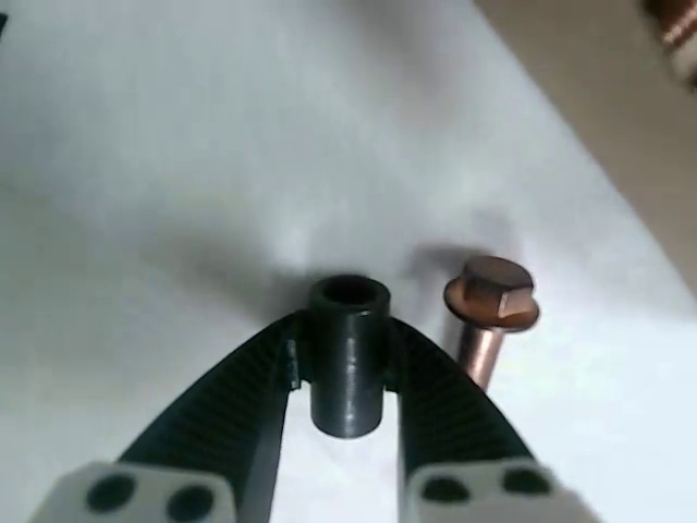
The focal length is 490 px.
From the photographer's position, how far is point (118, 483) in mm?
76

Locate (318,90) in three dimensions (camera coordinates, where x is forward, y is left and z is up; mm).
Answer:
(124, 10, 43)

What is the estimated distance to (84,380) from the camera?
161 mm

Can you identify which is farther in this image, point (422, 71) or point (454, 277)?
point (454, 277)

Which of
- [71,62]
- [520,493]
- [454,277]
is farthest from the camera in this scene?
[454,277]

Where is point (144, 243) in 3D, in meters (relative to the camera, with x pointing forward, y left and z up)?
(0.141, 0.061, 0.005)

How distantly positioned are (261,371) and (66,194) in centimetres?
7.6

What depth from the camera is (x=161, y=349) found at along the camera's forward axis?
15.6 cm

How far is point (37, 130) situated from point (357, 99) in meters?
0.083

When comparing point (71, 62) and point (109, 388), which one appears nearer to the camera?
point (71, 62)

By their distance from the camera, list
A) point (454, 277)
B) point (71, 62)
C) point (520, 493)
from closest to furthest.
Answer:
point (520, 493) → point (71, 62) → point (454, 277)

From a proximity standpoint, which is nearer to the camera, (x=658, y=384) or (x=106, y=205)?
(x=106, y=205)

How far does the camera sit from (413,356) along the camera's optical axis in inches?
4.56

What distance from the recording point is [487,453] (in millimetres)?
85

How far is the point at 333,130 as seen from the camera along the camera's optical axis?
0.128 meters

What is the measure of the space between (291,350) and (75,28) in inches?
3.70

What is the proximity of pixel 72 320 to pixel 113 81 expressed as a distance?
74 millimetres

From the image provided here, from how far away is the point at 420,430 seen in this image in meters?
0.091

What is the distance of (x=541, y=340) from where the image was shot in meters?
0.155

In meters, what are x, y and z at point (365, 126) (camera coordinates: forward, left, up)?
(0.128, -0.002, 0.035)

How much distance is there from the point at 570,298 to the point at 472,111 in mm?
65

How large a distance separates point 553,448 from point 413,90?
0.131 metres

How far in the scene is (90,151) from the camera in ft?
0.426
